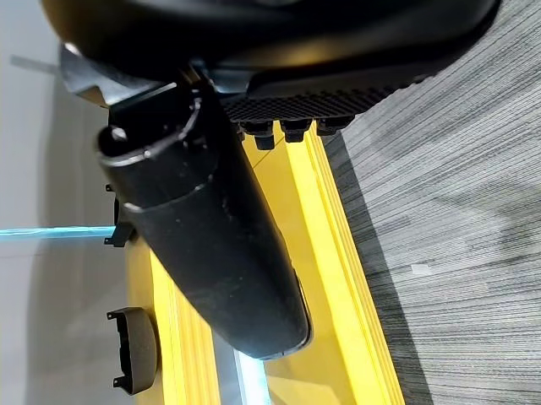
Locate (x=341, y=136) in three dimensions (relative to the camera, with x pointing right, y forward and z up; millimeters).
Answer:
(259, 947, 267)

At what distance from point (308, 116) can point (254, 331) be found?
0.071 meters

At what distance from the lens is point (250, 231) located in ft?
0.211

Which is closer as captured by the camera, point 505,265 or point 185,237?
point 185,237

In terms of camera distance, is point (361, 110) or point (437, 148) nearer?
point (361, 110)

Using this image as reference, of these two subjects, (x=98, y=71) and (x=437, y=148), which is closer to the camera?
(x=98, y=71)

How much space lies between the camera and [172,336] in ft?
1.220

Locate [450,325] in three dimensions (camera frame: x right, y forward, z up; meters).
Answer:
(0.460, 0.653, -0.301)

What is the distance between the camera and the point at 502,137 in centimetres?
58.4

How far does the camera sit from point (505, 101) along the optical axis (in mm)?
579

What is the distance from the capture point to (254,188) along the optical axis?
66mm

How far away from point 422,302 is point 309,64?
830mm

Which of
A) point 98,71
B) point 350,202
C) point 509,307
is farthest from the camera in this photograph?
point 350,202

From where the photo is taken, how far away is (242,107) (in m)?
0.069

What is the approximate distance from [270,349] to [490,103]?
2.580 ft

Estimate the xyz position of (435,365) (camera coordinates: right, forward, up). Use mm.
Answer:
(437, 675, -421)

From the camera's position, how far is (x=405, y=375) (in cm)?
73.2

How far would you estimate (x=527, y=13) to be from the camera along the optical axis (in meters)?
0.544

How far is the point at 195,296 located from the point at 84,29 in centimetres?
6.4

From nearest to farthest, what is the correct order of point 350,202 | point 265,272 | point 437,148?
1. point 265,272
2. point 437,148
3. point 350,202

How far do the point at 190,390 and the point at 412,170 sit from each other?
0.743 metres

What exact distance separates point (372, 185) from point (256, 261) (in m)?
0.847

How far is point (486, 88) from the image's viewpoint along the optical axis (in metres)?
0.609
